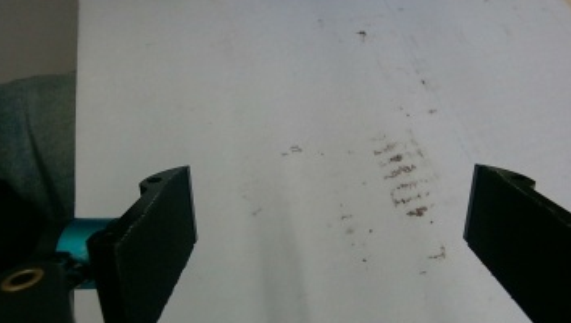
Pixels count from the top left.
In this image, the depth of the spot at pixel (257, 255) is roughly 24 cm.
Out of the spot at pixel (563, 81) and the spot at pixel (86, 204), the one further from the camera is the spot at pixel (563, 81).
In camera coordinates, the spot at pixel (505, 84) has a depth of 32 cm.
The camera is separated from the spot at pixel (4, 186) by 34 cm.
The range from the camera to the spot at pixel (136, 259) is 7 cm.
